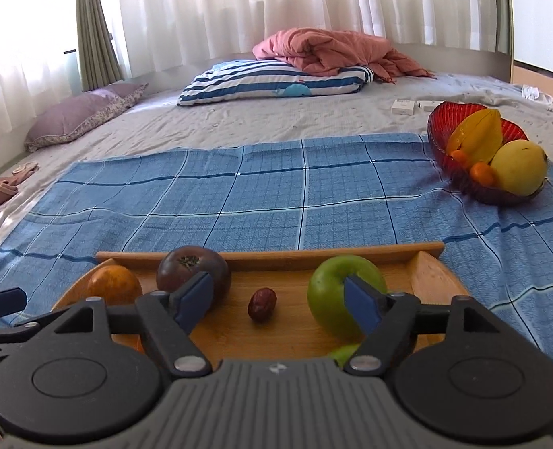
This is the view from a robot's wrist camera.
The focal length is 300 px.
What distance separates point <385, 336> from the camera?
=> 2.7 in
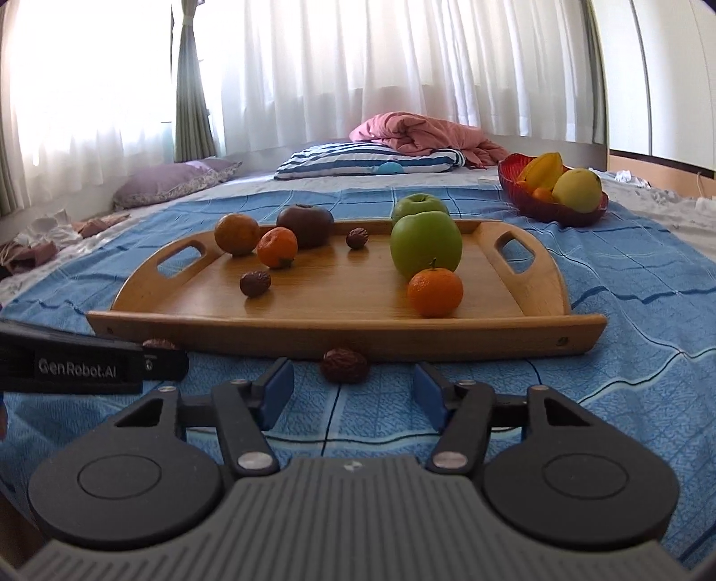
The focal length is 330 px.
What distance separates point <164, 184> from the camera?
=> 47.2 in
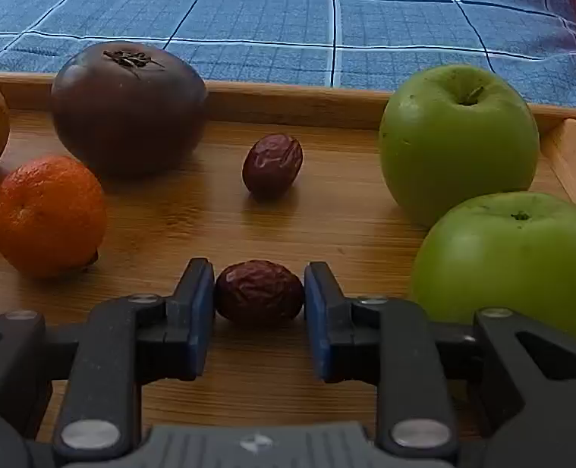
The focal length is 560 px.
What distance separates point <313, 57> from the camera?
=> 13.7 in
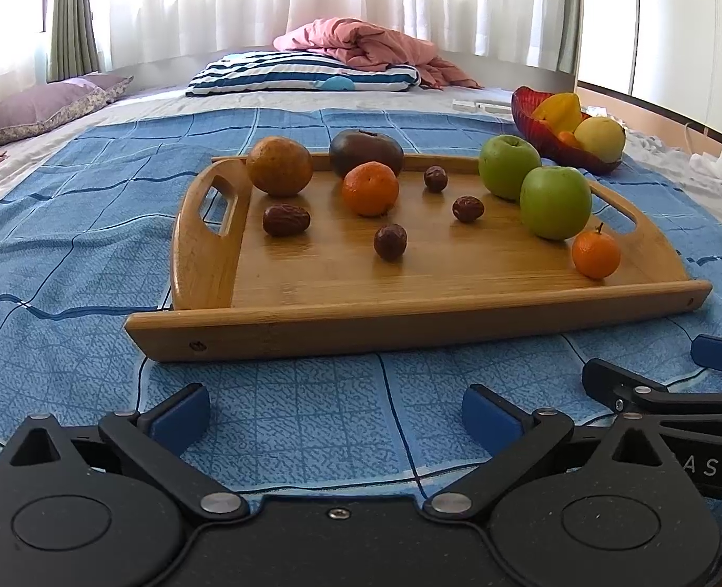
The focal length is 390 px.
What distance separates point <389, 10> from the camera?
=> 54.5 in
